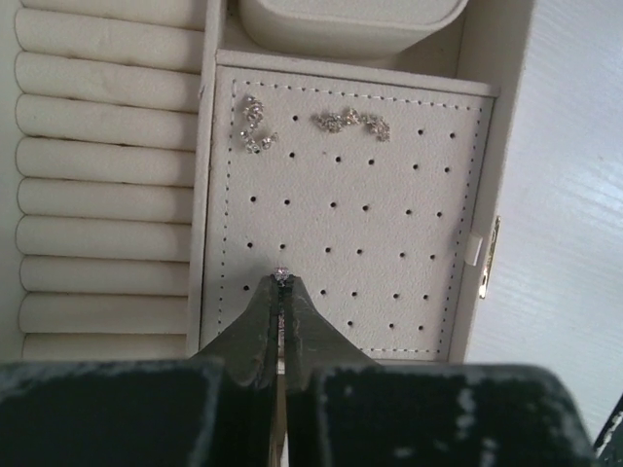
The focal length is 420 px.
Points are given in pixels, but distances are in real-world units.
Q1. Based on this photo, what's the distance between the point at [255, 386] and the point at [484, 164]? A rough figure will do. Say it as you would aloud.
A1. five inches

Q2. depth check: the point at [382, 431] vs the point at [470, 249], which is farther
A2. the point at [470, 249]

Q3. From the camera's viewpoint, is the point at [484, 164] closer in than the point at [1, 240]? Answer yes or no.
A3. no

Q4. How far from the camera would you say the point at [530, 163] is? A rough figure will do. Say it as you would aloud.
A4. ten inches

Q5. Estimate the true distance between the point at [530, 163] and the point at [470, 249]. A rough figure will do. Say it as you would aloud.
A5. five inches

